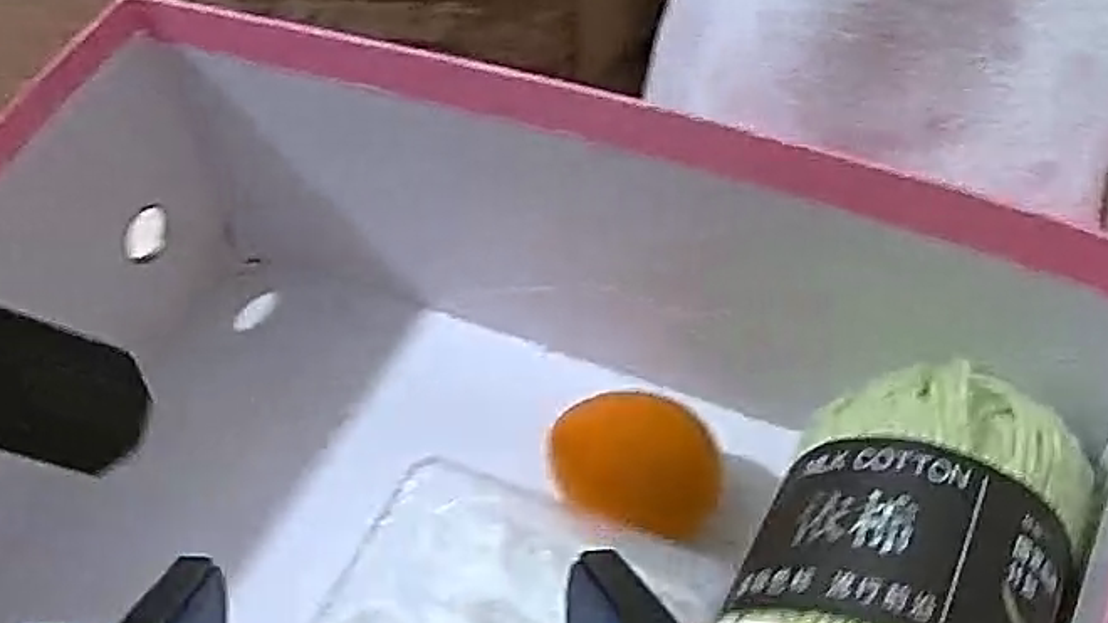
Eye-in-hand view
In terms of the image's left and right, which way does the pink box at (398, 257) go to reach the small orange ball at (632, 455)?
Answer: right
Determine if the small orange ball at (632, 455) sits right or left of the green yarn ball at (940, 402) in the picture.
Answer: left
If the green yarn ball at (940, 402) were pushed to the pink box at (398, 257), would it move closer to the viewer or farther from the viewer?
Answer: farther
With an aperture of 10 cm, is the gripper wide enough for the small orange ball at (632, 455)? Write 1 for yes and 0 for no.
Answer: 1
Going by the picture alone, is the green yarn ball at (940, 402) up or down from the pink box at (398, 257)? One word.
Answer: down
